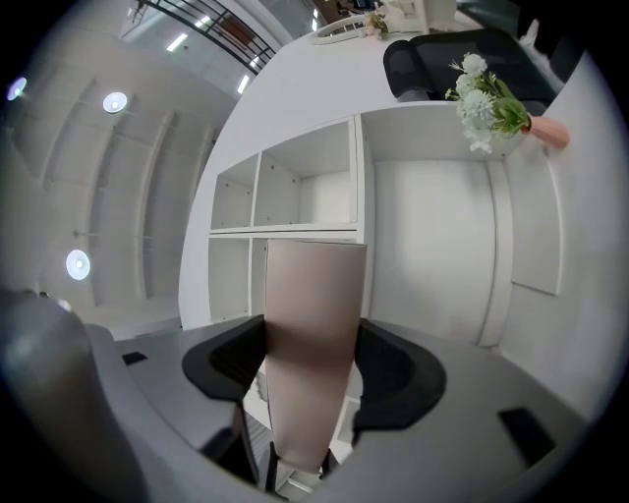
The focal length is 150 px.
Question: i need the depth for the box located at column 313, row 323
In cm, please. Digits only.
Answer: 8.4

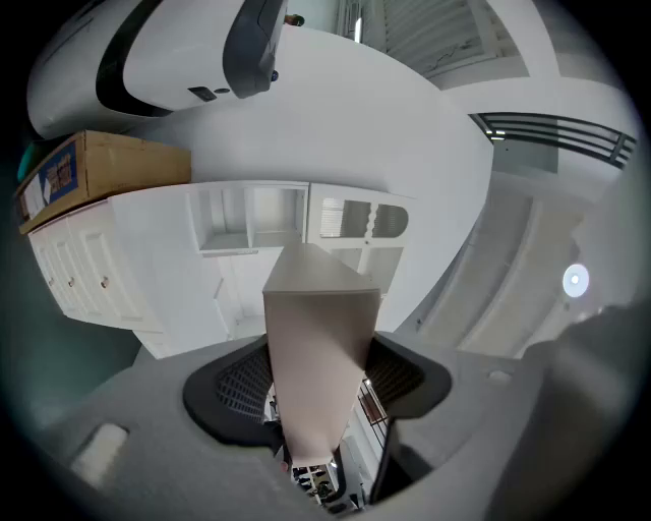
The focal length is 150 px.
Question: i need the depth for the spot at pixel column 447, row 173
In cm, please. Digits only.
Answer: 106.1

